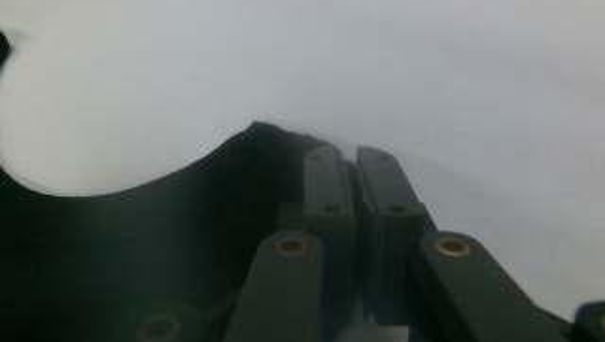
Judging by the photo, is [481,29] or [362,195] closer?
[362,195]

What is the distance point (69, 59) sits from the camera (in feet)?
0.50

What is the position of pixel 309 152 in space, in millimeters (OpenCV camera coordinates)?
(2, -5, 104)

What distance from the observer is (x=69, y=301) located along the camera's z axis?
0.09m

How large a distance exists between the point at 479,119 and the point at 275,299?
0.303 feet

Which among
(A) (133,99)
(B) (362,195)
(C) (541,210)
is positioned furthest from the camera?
(A) (133,99)

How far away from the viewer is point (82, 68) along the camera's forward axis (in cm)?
14.7

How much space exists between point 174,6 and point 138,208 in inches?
3.85

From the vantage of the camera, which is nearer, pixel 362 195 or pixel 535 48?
pixel 362 195

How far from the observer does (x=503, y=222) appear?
107 millimetres

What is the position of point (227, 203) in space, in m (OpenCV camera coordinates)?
(-0.018, 0.008, 0.102)

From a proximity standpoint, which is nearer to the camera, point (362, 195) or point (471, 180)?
point (362, 195)

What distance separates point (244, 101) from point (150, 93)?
3.0 centimetres

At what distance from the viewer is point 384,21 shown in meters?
0.15

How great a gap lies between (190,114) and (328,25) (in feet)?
0.20

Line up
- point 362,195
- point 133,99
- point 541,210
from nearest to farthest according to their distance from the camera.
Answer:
point 362,195, point 541,210, point 133,99

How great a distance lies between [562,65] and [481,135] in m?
0.04

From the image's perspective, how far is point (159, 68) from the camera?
14.8 cm

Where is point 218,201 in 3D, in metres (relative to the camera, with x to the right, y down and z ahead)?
(-0.021, 0.007, 0.102)

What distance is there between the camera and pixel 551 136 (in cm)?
11.8

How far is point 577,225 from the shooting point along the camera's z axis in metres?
0.10

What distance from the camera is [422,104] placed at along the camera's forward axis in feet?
0.42

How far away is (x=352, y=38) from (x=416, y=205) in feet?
0.28
